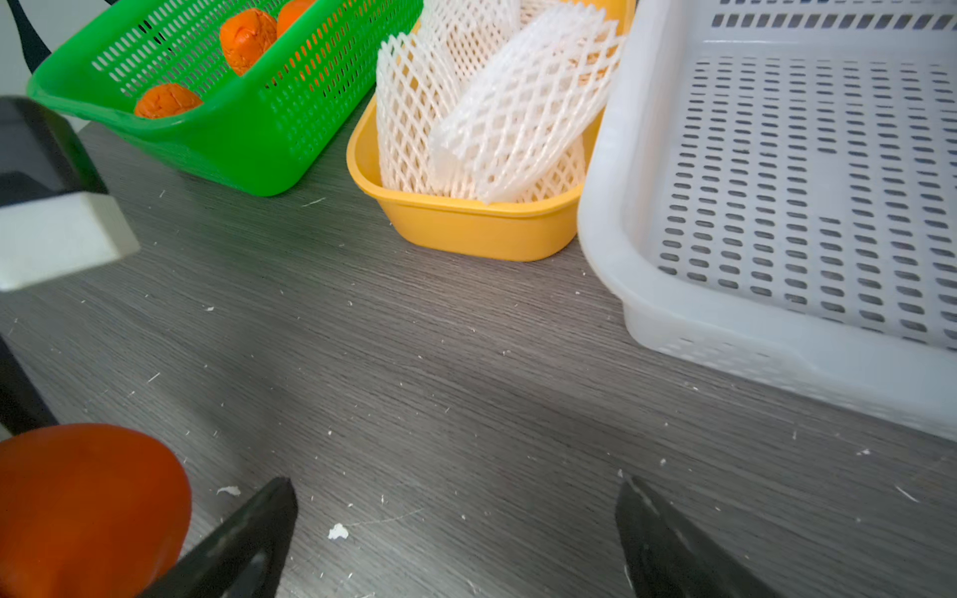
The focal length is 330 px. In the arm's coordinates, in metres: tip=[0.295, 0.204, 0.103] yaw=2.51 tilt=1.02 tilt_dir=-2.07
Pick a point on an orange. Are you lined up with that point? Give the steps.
Orange: pixel (167, 100)
Where the gripper would land if it went straight down: (498, 505)
Error right in the picture: about -0.278 m
Error up in the picture: about 0.297 m
Picture right, in the arm's axes = (cos(yaw), sin(yaw)) = (cos(2.51), sin(2.51)) = (-0.807, 0.590)
Picture up, in the arm's axes = (-sin(yaw), cos(yaw)) = (-0.590, -0.807)
Move = error right * picture right + error up * picture up = -0.278 * (-0.807, 0.590) + 0.297 * (-0.590, -0.807) = (0.049, -0.404) m
Target = tip + move = (0.295, 0.204) + (0.049, -0.404) = (0.344, -0.200) m
Length of the move = sqrt(0.049^2 + (-0.404)^2) = 0.407 m
Lined up (within 0.02 m)? 0.407 >= 0.02, so no
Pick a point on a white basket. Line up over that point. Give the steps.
White basket: pixel (769, 221)
Where the gripper would land if it went straight down: (498, 505)
Error right in the picture: about 0.175 m
Error up in the picture: about 0.143 m
Picture right, in the arm's axes = (cos(yaw), sin(yaw)) = (cos(2.51), sin(2.51)) = (-0.807, 0.590)
Picture up, in the arm's axes = (-sin(yaw), cos(yaw)) = (-0.590, -0.807)
Move = error right * picture right + error up * picture up = 0.175 * (-0.807, 0.590) + 0.143 * (-0.590, -0.807) = (-0.226, -0.012) m
Target = tip + move = (0.295, 0.204) + (-0.226, -0.012) = (0.069, 0.192) m
Length of the move = sqrt((-0.226)^2 + (-0.012)^2) = 0.226 m
Lined up already (within 0.02 m)? 0.226 >= 0.02, so no
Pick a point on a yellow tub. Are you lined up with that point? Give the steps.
Yellow tub: pixel (500, 231)
Where the gripper would land if it went straight down: (498, 505)
Error right in the picture: about 0.012 m
Error up in the picture: about 0.128 m
Picture right, in the arm's axes = (cos(yaw), sin(yaw)) = (cos(2.51), sin(2.51)) = (-0.807, 0.590)
Picture up, in the arm's axes = (-sin(yaw), cos(yaw)) = (-0.590, -0.807)
Move = error right * picture right + error up * picture up = 0.012 * (-0.807, 0.590) + 0.128 * (-0.590, -0.807) = (-0.085, -0.096) m
Target = tip + move = (0.295, 0.204) + (-0.085, -0.096) = (0.210, 0.108) m
Length of the move = sqrt((-0.085)^2 + (-0.096)^2) = 0.128 m
Lined up (within 0.02 m)? 0.128 >= 0.02, so no
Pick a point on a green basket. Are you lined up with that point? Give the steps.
Green basket: pixel (267, 119)
Where the gripper would land if it went straight down: (498, 505)
Error right in the picture: about -0.150 m
Error up in the picture: about 0.229 m
Picture right, in the arm's axes = (cos(yaw), sin(yaw)) = (cos(2.51), sin(2.51)) = (-0.807, 0.590)
Picture up, in the arm's axes = (-sin(yaw), cos(yaw)) = (-0.590, -0.807)
Move = error right * picture right + error up * picture up = -0.150 * (-0.807, 0.590) + 0.229 * (-0.590, -0.807) = (-0.014, -0.273) m
Target = tip + move = (0.295, 0.204) + (-0.014, -0.273) = (0.281, -0.069) m
Length of the move = sqrt((-0.014)^2 + (-0.273)^2) = 0.273 m
Lined up (within 0.02 m)? 0.273 >= 0.02, so no
